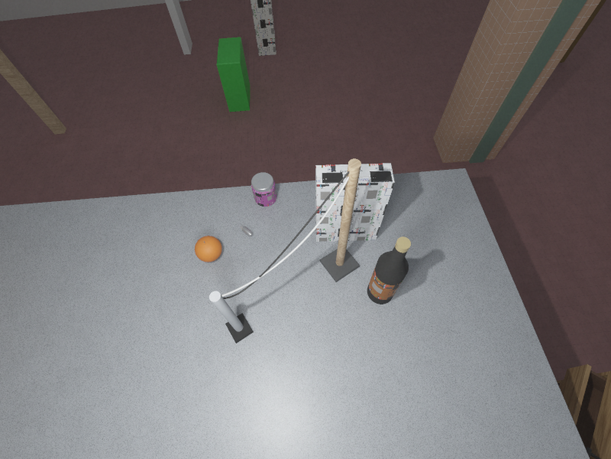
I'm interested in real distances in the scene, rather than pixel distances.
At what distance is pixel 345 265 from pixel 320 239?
11.6 centimetres

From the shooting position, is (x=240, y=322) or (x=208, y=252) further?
(x=208, y=252)

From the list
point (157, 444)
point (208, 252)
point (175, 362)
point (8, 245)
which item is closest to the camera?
point (157, 444)

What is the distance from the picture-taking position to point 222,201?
45.17 inches

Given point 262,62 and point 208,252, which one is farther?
point 262,62

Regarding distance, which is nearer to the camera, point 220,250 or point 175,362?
point 175,362

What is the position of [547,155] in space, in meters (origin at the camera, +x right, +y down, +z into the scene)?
(1.501, -0.458, 2.055)

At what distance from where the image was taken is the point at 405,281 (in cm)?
98.2

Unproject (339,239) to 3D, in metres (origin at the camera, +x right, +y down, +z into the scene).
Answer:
(0.089, 0.027, 0.870)

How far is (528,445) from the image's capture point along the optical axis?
2.527 ft

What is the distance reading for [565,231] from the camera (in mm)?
1782

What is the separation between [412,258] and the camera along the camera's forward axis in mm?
1020

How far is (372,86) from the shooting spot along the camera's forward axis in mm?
2433

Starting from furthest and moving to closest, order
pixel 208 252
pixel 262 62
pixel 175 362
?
pixel 262 62 → pixel 208 252 → pixel 175 362

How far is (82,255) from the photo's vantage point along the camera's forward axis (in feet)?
3.46

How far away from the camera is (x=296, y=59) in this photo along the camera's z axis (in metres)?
2.63

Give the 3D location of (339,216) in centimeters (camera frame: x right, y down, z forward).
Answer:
(9.6, -3.6, 93.3)

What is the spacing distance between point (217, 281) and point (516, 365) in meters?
0.85

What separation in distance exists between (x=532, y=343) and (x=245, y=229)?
2.870 feet

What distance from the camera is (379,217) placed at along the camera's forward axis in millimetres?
940

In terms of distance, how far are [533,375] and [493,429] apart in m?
0.18

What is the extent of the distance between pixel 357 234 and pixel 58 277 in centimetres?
93.0

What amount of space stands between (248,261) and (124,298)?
37.7 centimetres
